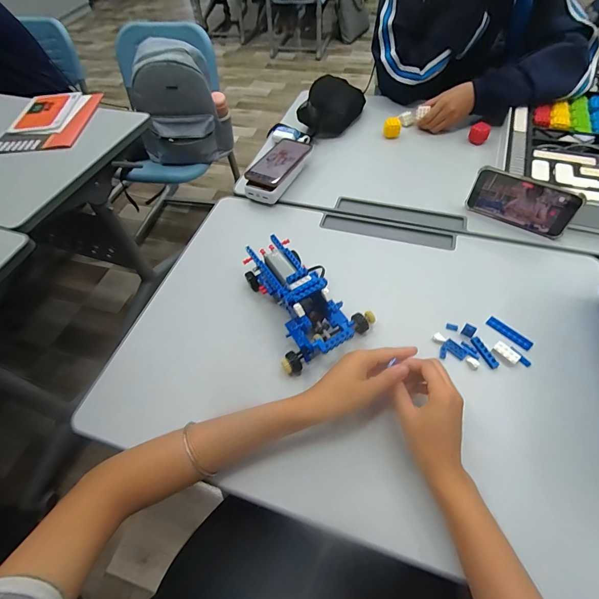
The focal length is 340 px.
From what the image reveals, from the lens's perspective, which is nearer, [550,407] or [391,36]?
[550,407]

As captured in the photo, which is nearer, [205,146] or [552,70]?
[552,70]

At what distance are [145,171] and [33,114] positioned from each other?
0.34 metres

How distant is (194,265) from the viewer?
1.998 feet

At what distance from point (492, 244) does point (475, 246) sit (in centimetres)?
2.9

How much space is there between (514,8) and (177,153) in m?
1.02

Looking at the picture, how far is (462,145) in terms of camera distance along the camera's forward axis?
75.2 cm

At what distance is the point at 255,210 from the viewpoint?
0.67m

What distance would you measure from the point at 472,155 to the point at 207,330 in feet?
2.22

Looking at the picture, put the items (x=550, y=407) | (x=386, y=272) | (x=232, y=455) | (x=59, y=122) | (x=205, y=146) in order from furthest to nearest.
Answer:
(x=205, y=146) → (x=59, y=122) → (x=386, y=272) → (x=550, y=407) → (x=232, y=455)

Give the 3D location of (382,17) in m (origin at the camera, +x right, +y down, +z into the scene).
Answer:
(0.193, -0.660, 0.790)

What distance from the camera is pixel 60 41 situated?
131.4cm

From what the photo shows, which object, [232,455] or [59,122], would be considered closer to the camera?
[232,455]

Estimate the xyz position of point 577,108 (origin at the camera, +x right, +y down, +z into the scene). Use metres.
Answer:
(0.598, -0.411, 0.727)

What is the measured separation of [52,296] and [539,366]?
1.54 meters

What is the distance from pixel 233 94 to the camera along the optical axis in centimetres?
213.7

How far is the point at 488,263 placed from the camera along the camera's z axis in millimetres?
553

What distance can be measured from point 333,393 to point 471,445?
0.681ft

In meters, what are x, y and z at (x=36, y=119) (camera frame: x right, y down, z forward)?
(-0.784, -0.536, 1.007)

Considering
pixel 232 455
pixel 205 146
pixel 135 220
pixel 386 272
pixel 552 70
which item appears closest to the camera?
pixel 232 455

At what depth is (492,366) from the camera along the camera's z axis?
1.496 feet

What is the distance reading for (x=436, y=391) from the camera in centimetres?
36.9

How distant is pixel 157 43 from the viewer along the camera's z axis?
940mm
